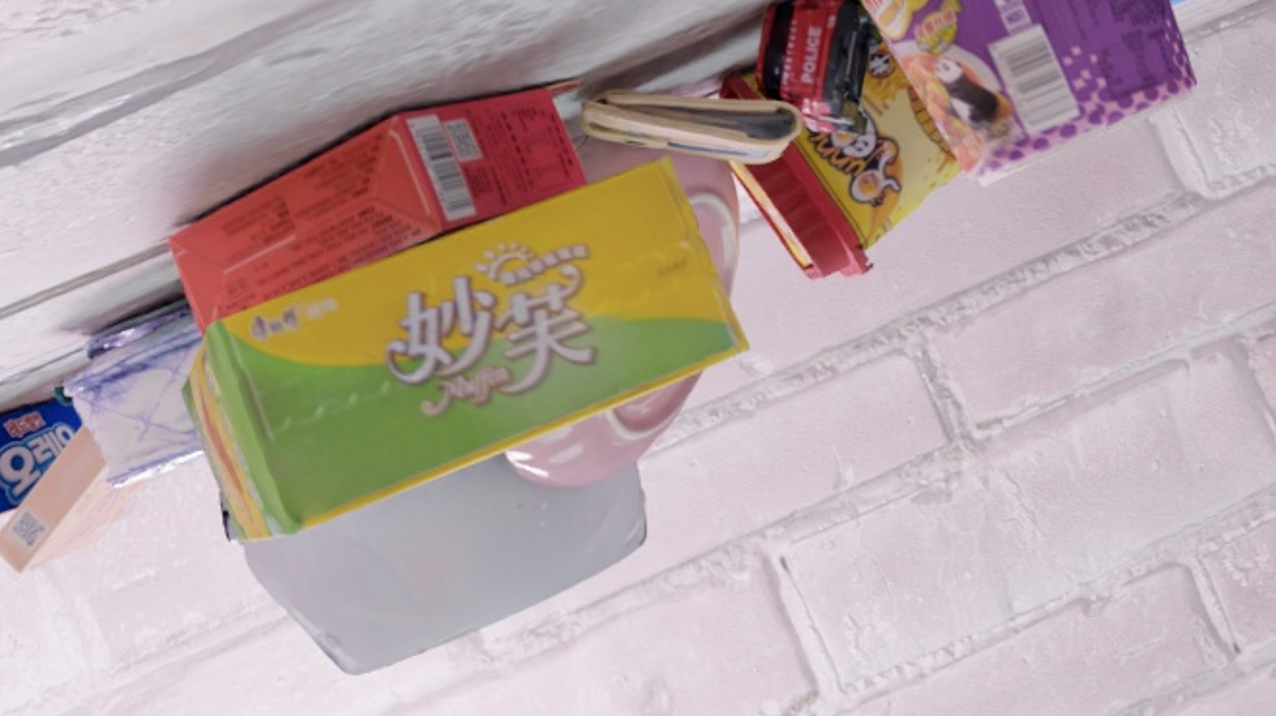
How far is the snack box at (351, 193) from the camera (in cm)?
64.6
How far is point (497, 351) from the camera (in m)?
0.59
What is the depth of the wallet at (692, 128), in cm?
71.8
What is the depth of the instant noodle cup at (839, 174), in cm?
88.0
